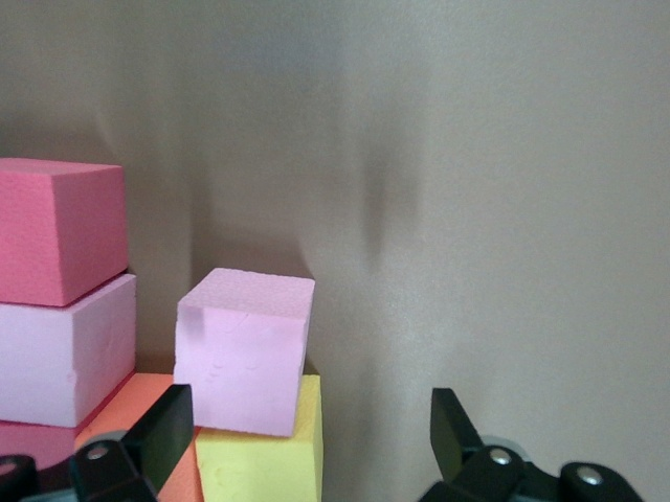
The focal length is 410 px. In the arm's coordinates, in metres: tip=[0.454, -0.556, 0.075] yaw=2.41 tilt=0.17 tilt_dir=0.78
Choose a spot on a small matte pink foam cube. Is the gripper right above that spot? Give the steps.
Small matte pink foam cube: pixel (243, 321)
Where the gripper would land: (322, 324)
Gap right in the image ≈ -0.028 m
Gap up in the image ≈ 0.034 m
Image right, in the arm's axes = (cos(yaw), sin(yaw)) = (cos(2.41), sin(2.41)) = (-0.744, 0.668)
Image up, in the arm's axes = (-sin(yaw), cos(yaw)) = (-0.668, -0.744)
Move = gap right * image right + gap up * image up = -0.028 * (-0.744, 0.668) + 0.034 * (-0.668, -0.744) = (-0.002, -0.044) m
Target = tip + move = (0.454, -0.556) + (-0.002, -0.044) = (0.452, -0.600) m
Length of the move = sqrt((-0.002)^2 + (-0.044)^2) = 0.044 m
Lined up (within 0.02 m)? 0.044 >= 0.02, so no
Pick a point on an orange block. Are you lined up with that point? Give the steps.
Orange block: pixel (144, 387)
Where the gripper would land: (322, 324)
Gap right in the image ≈ -0.105 m
Gap up in the image ≈ -0.033 m
Image right, in the arm's axes = (cos(yaw), sin(yaw)) = (cos(2.41), sin(2.41)) = (-0.744, 0.668)
Image up, in the arm's axes = (-sin(yaw), cos(yaw)) = (-0.668, -0.744)
Move = gap right * image right + gap up * image up = -0.105 * (-0.744, 0.668) + (-0.033) * (-0.668, -0.744) = (0.100, -0.046) m
Target = tip + move = (0.454, -0.556) + (0.100, -0.046) = (0.554, -0.602) m
Length of the move = sqrt(0.100^2 + (-0.046)^2) = 0.110 m
Lined up (within 0.02 m)? 0.110 >= 0.02, so no
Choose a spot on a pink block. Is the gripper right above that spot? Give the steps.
Pink block: pixel (64, 241)
Where the gripper would land: (322, 324)
Gap right in the image ≈ -0.108 m
Gap up in the image ≈ 0.066 m
Image right, in the arm's axes = (cos(yaw), sin(yaw)) = (cos(2.41), sin(2.41)) = (-0.744, 0.668)
Image up, in the arm's axes = (-sin(yaw), cos(yaw)) = (-0.668, -0.744)
Move = gap right * image right + gap up * image up = -0.108 * (-0.744, 0.668) + 0.066 * (-0.668, -0.744) = (0.036, -0.121) m
Target = tip + move = (0.454, -0.556) + (0.036, -0.121) = (0.490, -0.677) m
Length of the move = sqrt(0.036^2 + (-0.121)^2) = 0.126 m
Lined up (within 0.02 m)? 0.126 >= 0.02, so no
